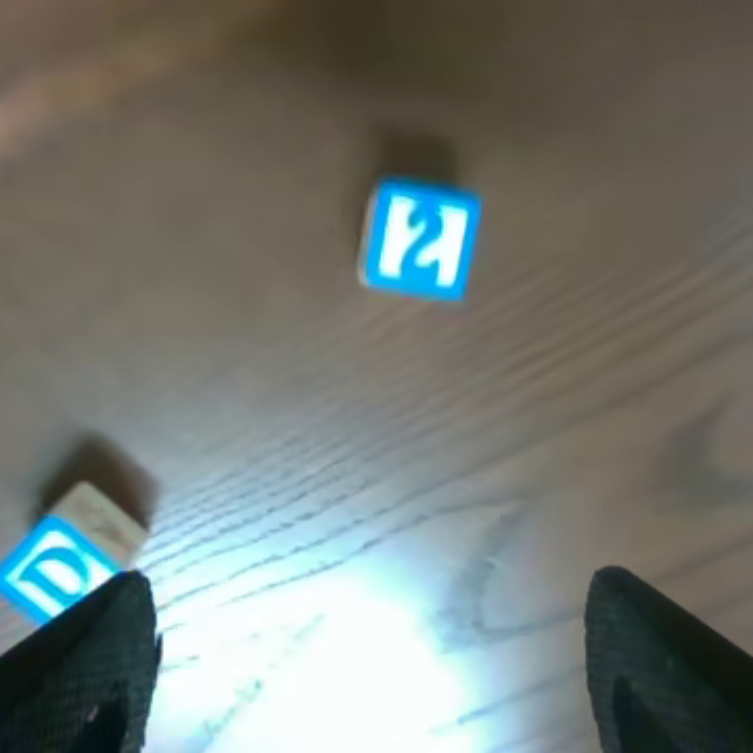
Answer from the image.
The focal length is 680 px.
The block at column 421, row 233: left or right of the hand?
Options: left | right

right

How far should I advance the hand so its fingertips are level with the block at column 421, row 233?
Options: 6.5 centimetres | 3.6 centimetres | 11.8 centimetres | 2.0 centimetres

11.8 centimetres

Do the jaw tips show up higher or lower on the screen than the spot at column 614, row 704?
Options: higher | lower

higher

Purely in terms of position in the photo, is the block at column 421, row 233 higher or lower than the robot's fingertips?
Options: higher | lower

higher

